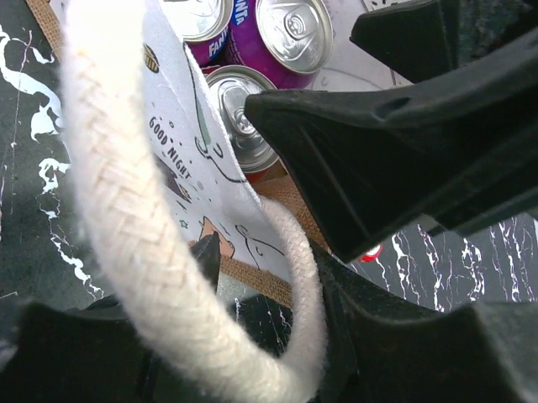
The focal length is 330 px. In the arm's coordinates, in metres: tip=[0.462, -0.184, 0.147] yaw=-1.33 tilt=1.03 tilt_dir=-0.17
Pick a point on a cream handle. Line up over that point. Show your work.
Cream handle: pixel (127, 227)
Where the gripper would land: (250, 244)
Offset right in the picture ≈ -0.068 m
Offset up in the picture ≈ 0.012 m
Picture right, in the arm's axes = (cos(yaw), sin(yaw)) = (cos(-1.33), sin(-1.33)) = (0.238, -0.971)
Picture up, in the arm's axes = (-sin(yaw), cos(yaw)) = (0.971, 0.238)
Move = offset right × picture right + offset up × picture up = -0.068 × (0.238, -0.971) + 0.012 × (0.971, 0.238) = (-0.005, 0.069) m
Target = tip + move = (0.462, -0.184) + (-0.005, 0.069) = (0.457, -0.115) m
Length of the move = √((-0.005)² + 0.069²) = 0.069 m
Lined up before the move (within 0.02 m)? 0.069 ≥ 0.02, so no
